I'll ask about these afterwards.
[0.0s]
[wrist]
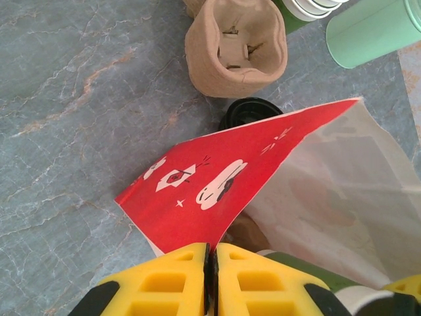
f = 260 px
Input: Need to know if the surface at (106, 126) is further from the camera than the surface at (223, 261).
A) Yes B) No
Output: A) Yes
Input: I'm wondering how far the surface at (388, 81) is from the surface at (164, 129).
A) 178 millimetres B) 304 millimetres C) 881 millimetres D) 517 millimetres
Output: D) 517 millimetres
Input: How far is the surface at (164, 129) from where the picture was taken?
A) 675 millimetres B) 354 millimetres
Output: B) 354 millimetres
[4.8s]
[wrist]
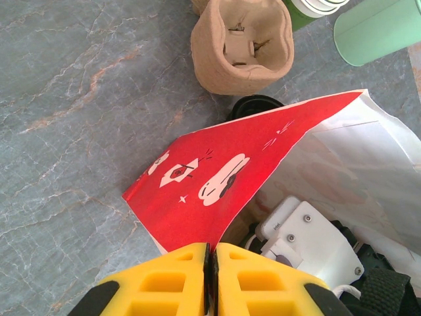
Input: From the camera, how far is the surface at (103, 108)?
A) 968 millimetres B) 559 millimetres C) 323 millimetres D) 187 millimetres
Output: C) 323 millimetres
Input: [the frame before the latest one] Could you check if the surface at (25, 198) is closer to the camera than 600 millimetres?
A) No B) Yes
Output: B) Yes
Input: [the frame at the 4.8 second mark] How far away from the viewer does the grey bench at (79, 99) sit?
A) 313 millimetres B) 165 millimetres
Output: A) 313 millimetres
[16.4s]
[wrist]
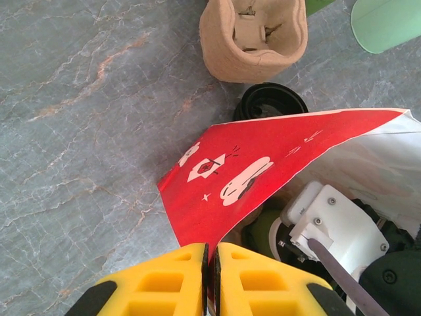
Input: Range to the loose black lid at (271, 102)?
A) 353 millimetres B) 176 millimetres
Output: A) 353 millimetres
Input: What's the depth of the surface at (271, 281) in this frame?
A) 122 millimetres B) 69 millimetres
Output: B) 69 millimetres
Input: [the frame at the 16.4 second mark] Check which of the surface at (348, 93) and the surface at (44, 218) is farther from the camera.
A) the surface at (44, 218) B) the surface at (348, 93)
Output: B) the surface at (348, 93)
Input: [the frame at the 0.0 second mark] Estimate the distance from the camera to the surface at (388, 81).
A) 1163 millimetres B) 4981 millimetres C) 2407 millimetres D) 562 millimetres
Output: D) 562 millimetres
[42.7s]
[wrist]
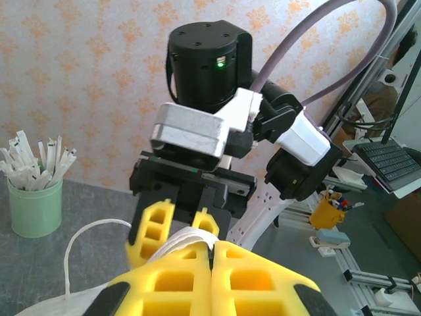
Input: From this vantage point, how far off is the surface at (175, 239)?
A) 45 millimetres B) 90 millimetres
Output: B) 90 millimetres
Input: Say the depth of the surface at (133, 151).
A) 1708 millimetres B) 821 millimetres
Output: B) 821 millimetres
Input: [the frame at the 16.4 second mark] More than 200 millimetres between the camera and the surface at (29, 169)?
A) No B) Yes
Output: B) Yes
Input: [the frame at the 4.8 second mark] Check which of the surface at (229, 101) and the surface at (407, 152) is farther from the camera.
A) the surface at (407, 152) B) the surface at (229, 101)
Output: B) the surface at (229, 101)
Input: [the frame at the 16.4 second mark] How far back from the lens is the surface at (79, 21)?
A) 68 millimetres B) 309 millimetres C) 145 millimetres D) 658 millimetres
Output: B) 309 millimetres
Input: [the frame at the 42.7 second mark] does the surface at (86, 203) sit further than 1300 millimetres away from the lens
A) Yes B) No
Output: B) No
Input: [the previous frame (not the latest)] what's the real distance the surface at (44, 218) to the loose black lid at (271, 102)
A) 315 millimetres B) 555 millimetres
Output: A) 315 millimetres
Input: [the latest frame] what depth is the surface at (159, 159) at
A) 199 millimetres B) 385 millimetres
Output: A) 199 millimetres
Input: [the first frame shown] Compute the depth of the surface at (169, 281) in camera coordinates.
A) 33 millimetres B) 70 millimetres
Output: B) 70 millimetres
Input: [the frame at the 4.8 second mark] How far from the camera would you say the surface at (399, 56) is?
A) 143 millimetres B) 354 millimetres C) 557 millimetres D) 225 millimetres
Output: C) 557 millimetres
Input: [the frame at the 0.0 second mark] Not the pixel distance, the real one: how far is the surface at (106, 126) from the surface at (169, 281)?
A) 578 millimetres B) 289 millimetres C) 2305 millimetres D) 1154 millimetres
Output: B) 289 millimetres
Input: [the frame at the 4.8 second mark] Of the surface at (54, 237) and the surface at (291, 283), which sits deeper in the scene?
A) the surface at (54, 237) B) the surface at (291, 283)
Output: A) the surface at (54, 237)
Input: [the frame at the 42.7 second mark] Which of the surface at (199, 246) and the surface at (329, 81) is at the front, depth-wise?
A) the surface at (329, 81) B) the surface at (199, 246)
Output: B) the surface at (199, 246)
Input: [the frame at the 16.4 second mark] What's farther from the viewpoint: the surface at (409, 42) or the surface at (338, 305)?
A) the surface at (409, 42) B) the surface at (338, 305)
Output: A) the surface at (409, 42)
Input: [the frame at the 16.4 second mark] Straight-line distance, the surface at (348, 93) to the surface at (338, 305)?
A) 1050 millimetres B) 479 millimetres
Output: B) 479 millimetres
